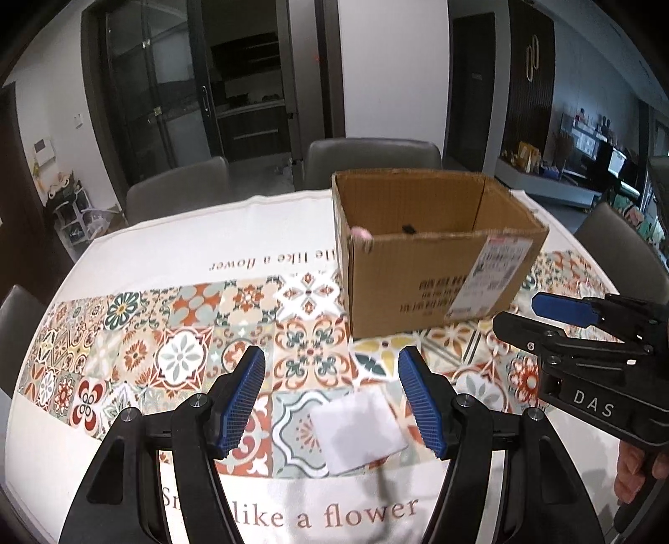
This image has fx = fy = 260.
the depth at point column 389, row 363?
0.282 meters from the camera.
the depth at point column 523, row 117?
1.589 meters from the camera.
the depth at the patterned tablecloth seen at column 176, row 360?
0.293 meters from the camera.
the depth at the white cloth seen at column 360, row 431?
0.226 meters from the camera.
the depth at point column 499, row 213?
0.293 meters from the camera.
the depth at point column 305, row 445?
0.221 meters from the camera.
